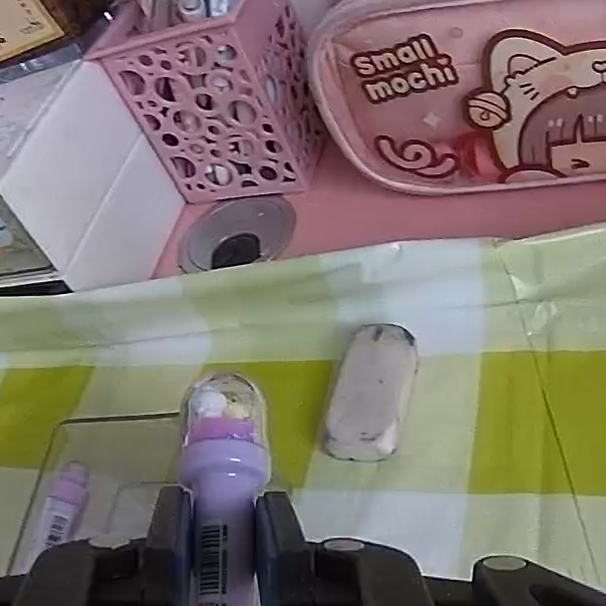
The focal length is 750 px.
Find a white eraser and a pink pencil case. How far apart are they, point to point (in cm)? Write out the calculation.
White eraser: at (373, 383), depth ≈ 24.7 cm
Pink pencil case: at (539, 36), depth ≈ 22.0 cm
Gap across the image ≈ 13.0 cm
Depth gap = 24.7 - 22.0 = 2.7 cm
Total distance = √(gap across the image² + depth gap²) = √(13.0² + 2.7²) = 13.3 cm
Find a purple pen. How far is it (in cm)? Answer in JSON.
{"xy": [223, 463], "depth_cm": 14.1}
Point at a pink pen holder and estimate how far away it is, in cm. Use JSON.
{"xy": [218, 91], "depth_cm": 31.3}
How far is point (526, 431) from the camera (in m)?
0.22
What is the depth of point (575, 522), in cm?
19.5
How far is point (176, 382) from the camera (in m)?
0.30
